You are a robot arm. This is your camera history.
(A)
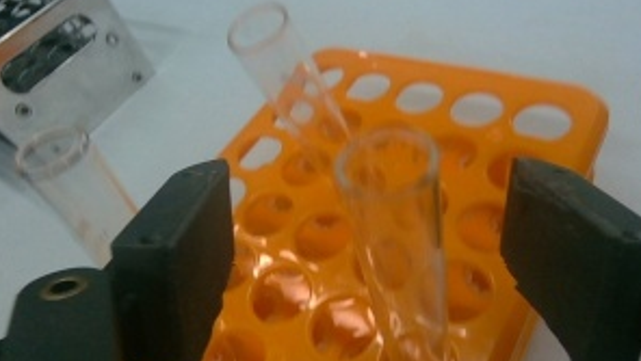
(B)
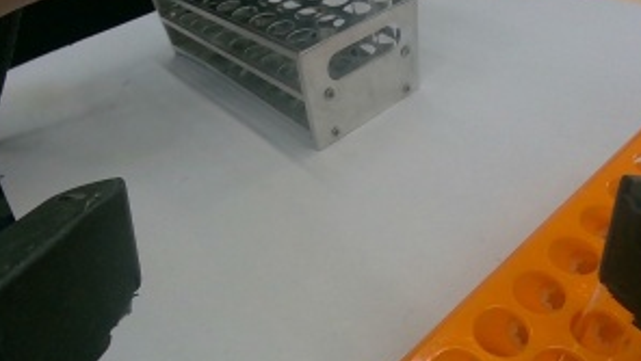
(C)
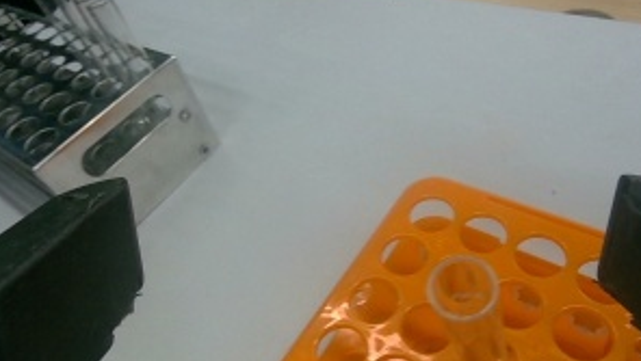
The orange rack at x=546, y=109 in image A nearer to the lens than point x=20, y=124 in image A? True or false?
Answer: true
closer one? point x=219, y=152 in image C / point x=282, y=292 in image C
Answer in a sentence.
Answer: Measured from the camera, the closer of point x=219, y=152 in image C and point x=282, y=292 in image C is point x=282, y=292 in image C.
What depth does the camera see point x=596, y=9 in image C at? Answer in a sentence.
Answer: Point x=596, y=9 in image C lies at roughly 14.4 inches from the camera.
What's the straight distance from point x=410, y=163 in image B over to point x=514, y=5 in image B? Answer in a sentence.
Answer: As the crow flies, point x=410, y=163 in image B to point x=514, y=5 in image B is 9.6 inches.
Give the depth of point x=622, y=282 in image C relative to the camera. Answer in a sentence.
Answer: Seen from the camera, point x=622, y=282 in image C lies at a depth of 3.1 inches.
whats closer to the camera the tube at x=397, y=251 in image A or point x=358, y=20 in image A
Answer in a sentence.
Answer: Of point x=358, y=20 in image A and the tube at x=397, y=251 in image A, the one nearer the lens is the tube at x=397, y=251 in image A.
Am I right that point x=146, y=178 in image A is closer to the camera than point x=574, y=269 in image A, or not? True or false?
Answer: false
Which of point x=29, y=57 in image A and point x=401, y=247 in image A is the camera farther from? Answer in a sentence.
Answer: Between point x=401, y=247 in image A and point x=29, y=57 in image A, the one that lies farther from the camera is point x=29, y=57 in image A.
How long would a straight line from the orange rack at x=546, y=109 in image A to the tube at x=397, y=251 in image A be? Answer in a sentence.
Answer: A straight line from the orange rack at x=546, y=109 in image A to the tube at x=397, y=251 in image A would be 4.9 inches long.
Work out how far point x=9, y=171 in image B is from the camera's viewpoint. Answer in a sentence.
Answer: The camera sees point x=9, y=171 in image B at a depth of 14.9 inches.
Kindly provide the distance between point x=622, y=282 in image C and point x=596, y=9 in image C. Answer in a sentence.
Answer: From point x=622, y=282 in image C to point x=596, y=9 in image C it is 14.4 inches.
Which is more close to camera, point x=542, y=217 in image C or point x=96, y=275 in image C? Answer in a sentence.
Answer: Between point x=542, y=217 in image C and point x=96, y=275 in image C, the one more in the foreground is point x=96, y=275 in image C.
